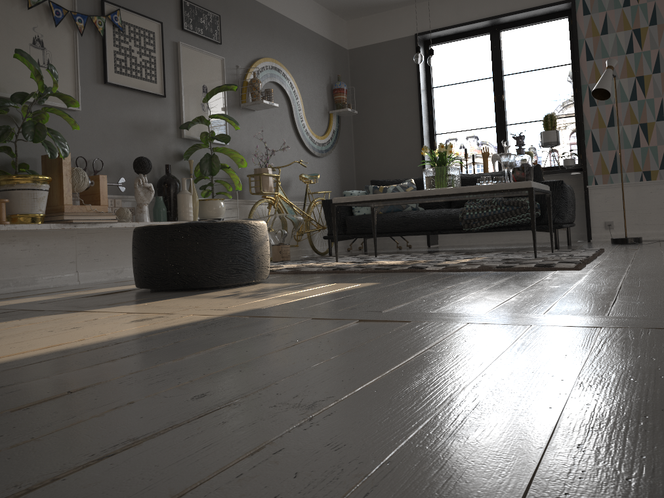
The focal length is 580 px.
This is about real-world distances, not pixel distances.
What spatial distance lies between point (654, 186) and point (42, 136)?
18.3ft

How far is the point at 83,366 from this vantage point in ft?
4.14

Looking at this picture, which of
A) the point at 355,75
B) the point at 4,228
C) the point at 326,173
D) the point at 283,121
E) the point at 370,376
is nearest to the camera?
the point at 370,376

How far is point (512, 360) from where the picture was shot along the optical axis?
3.61 feet

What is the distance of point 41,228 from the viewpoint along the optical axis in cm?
332

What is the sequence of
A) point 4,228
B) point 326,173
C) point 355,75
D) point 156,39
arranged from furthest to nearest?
point 355,75 → point 326,173 → point 156,39 → point 4,228

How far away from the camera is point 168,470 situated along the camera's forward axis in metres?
0.67

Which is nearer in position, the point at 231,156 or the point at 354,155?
the point at 231,156

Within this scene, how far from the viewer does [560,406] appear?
0.82m

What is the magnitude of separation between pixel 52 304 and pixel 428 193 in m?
2.43

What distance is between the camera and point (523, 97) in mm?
35899

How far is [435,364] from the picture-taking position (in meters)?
1.11

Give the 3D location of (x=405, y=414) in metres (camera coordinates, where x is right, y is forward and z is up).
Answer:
(0.10, 0.83, -0.23)

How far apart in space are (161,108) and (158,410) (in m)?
4.04

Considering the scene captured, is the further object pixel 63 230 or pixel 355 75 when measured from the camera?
pixel 355 75

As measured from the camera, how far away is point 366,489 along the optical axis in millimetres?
600

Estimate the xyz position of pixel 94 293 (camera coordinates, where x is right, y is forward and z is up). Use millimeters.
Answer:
(-1238, 3043, -230)

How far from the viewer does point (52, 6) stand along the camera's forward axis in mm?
3655

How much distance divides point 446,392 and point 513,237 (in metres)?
6.24

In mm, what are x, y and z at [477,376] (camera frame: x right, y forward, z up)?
(248, 1010, -217)

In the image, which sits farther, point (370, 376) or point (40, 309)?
point (40, 309)

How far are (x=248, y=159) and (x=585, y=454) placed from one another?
16.8ft

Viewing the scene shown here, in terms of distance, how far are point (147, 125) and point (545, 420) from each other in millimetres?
4196
